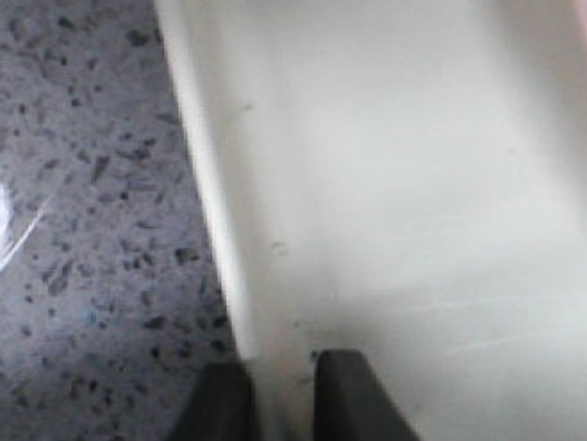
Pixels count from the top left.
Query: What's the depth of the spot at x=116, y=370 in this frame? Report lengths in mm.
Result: approximately 135 mm
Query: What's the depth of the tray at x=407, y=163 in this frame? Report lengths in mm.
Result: approximately 135 mm
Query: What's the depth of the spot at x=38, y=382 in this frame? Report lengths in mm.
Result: approximately 135 mm
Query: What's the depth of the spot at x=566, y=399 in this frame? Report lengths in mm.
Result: approximately 130 mm
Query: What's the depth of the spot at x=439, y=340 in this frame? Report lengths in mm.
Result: approximately 133 mm
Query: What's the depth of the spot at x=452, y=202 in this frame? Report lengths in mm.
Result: approximately 134 mm
